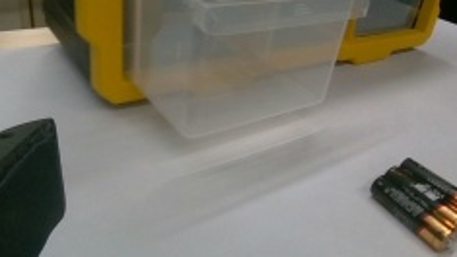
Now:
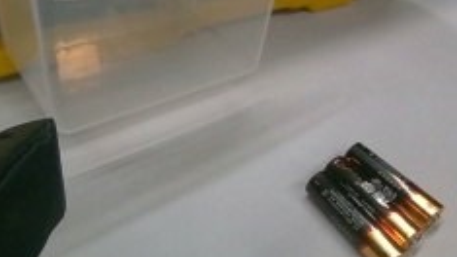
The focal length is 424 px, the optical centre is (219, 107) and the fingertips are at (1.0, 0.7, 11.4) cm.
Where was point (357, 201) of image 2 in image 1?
[413, 197]
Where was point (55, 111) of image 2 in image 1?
[185, 121]
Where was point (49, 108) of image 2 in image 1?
[180, 118]
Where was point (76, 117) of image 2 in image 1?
[197, 127]
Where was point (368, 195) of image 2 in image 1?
[421, 194]
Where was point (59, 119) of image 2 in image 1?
[185, 126]
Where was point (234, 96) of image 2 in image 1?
[301, 124]
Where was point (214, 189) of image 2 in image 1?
[297, 188]
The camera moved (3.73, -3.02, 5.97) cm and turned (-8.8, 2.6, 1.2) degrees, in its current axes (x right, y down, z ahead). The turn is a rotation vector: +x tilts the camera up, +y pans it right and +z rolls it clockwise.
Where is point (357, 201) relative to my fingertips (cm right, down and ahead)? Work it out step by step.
Match in image 1: (413, 197)
Lens distortion: small
Without the rotation = (413, 197) rotated by (8.8, -2.6, -1.2) degrees = (388, 126)
Shift in y = 126 - 201 = -75 px
Pixels from centre = 126 - 107 = 19 px
Depth = (focal length * move down - pixels from centre * move ahead) / shift = (424 * (-3.02) - 19 * 5.97) / (-75) = (-1280.48 - 113.43) / (-75) = -1393.91 / (-75) = 18.6 cm
Right of the camera = (x - centre x) * depth / focal length = (357 - 219) * 18.6 / 424 = 6.1 cm
Down from the camera = (y - centre y) * depth / focal length = (201 - 107) * 18.6 / 424 = 4.1 cm
Offset = (right, down, depth) - fingertips = (6.1, 4.1, 18.6) - (1.0, 0.7, 11.4) = (5.1, 3.4, 7.2) cm
Between the fingers? no
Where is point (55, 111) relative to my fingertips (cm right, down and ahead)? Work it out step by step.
Match in image 1: (185, 121)
Lens distortion: small
Without the rotation = (185, 121) rotated by (8.8, -2.6, -1.2) degrees = (165, 56)
Shift in x = 165 - 55 = 110 px
Pixels from centre = 165 - 219 = -54 px
Depth = (focal length * move right - pixels from centre * move ahead) / shift = (424 * 3.73 - (-54) * 5.97) / 110 = (1581.52 - (-322.38)) / 110 = 1903.9 / 110 = 17.3 cm
Right of the camera = (x - centre x) * depth / focal length = (55 - 219) * 17.3 / 424 = -6.7 cm
Down from the camera = (y - centre y) * depth / focal length = (111 - 107) * 17.3 / 424 = 0.2 cm
Offset = (right, down, depth) - fingertips = (-6.7, 0.2, 17.3) - (1.0, 0.7, 11.4) = (-7.7, -0.5, 5.9) cm
Between the fingers? no
